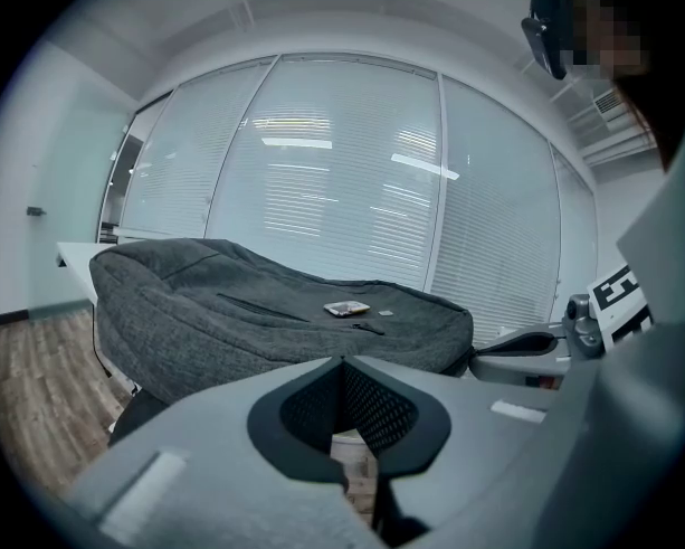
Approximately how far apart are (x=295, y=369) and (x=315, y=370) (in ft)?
0.04

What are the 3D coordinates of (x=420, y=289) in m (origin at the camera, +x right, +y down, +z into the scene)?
(0.356, 0.066, 0.722)

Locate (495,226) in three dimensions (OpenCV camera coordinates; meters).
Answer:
(0.810, -0.256, 0.689)

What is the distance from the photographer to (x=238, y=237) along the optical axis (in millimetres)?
722

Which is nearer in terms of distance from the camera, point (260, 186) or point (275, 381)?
point (275, 381)

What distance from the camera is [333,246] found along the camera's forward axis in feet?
2.36

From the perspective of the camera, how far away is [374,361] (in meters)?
0.10

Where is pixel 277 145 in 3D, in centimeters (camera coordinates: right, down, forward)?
(-32.5, -64.6, 69.3)

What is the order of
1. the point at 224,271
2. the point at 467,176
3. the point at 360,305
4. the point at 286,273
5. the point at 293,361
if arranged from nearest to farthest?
the point at 293,361 → the point at 224,271 → the point at 360,305 → the point at 286,273 → the point at 467,176

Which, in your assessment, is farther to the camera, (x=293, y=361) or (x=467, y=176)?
(x=467, y=176)

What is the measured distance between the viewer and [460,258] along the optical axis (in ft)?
2.31

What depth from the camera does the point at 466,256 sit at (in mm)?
702

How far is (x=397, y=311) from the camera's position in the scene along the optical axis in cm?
28.8

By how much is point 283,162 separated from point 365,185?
0.41 metres

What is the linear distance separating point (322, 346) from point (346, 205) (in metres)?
0.68

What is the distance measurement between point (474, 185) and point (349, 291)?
892 millimetres

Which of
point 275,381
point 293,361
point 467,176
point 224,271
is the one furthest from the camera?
point 467,176

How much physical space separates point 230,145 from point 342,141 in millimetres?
620

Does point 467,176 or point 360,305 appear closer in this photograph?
point 360,305

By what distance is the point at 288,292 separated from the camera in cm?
24.4

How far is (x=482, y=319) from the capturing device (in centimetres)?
71.9

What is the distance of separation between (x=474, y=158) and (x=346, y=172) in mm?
725

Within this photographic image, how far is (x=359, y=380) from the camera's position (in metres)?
0.09
